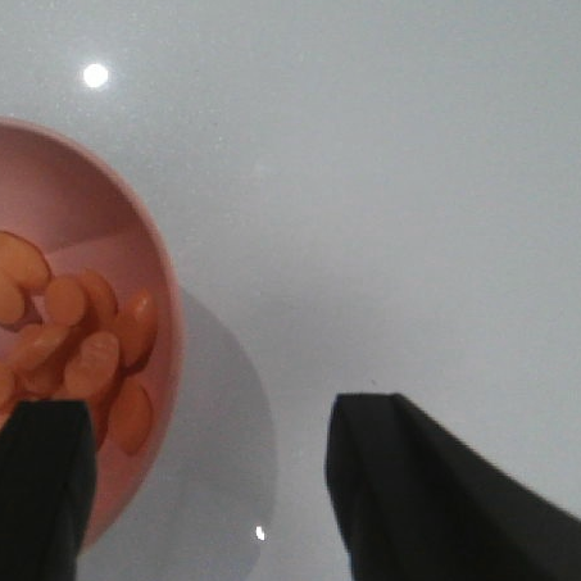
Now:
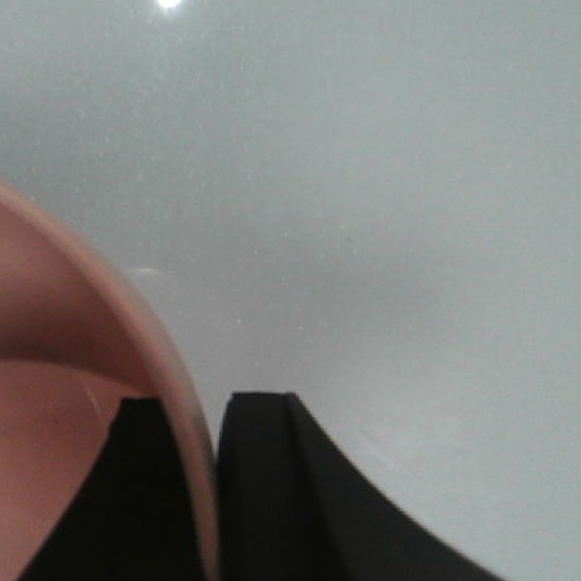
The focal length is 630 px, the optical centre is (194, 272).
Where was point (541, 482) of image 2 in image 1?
[417, 281]
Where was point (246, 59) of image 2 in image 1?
[103, 19]
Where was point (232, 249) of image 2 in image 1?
[124, 164]
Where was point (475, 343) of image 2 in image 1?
[335, 187]
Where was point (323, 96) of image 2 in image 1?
[170, 31]
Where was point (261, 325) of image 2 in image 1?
[161, 219]
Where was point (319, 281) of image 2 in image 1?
[201, 172]
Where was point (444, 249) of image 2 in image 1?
[293, 122]
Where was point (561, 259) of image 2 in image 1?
[385, 105]
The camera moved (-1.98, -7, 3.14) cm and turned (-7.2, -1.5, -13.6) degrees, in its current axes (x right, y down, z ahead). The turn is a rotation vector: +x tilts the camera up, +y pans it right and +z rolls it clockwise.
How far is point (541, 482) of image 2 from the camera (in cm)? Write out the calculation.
In image 1: (417, 281)
Lens distortion: small
With the camera's turn undone = (417, 281) rotated by (7.2, 1.5, 13.6) degrees = (437, 257)
Parallax in y = 257 − 482 = -225 px
Pixels from centre = 257 − 272 = -15 px
Depth = (focal length × move down − pixels from centre × move ahead) / parallax = (630 × (-7) − (-15) × 3.14) / (-225) = (-4410 − (-47.1)) / (-225) = -4362.9 / (-225) = 19.4 cm
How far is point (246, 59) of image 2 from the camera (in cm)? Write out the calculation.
In image 1: (103, 19)
Lens distortion: small
With the camera's turn undone = (103, 19) rotated by (7.2, 1.5, 13.6) degrees = (190, -91)
Parallax in y = -91 − 59 = -150 px
Pixels from centre = -91 − 272 = -363 px
Depth = (focal length × move down − pixels from centre × move ahead) / parallax = (630 × (-7) − (-363) × 3.14) / (-150) = (-4410 − (-1139.82)) / (-150) = -3270.18 / (-150) = 21.8 cm
